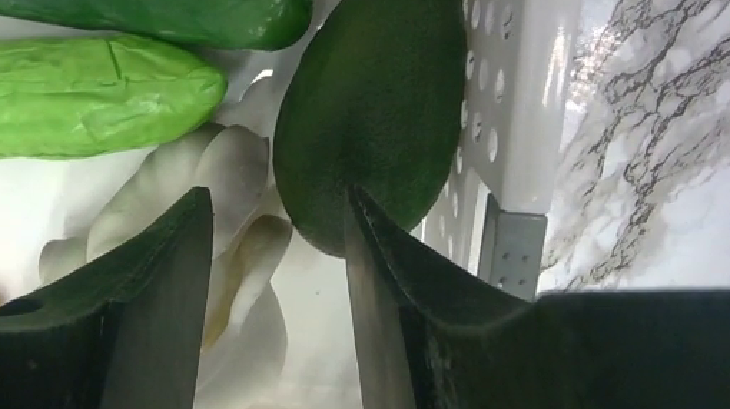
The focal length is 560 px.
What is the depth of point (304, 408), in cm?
24.9
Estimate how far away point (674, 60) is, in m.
0.191
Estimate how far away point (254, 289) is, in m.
0.180
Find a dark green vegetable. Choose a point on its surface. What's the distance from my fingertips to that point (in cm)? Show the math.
Where the fingertips would meet: pixel (277, 201), depth ≈ 14.9 cm
Dark green vegetable: pixel (371, 110), depth ≈ 15.8 cm
Ahead = object depth - fingertip depth = 15.8 - 14.9 = 0.9 cm
Right of the fingertips ≈ 2.6 cm
Down from the fingertips ≈ -2.4 cm
Straight-line distance = √(ahead² + right² + down²) = √(0.9² + 2.6² + (-2.4)²) = 3.7 cm
